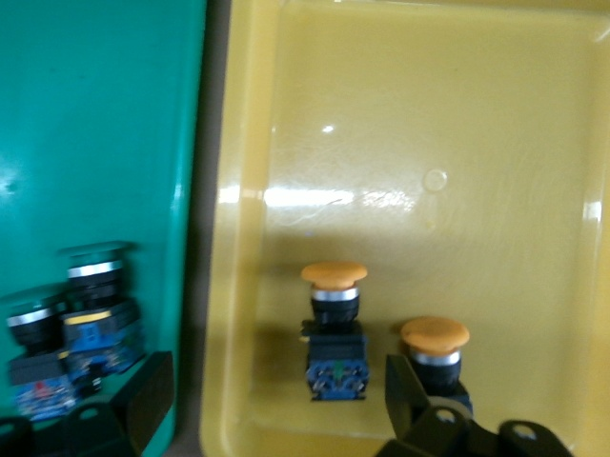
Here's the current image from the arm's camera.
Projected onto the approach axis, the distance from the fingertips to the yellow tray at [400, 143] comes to 8.6 cm.
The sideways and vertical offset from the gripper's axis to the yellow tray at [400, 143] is 7.2 cm to the right and 10.7 cm up.
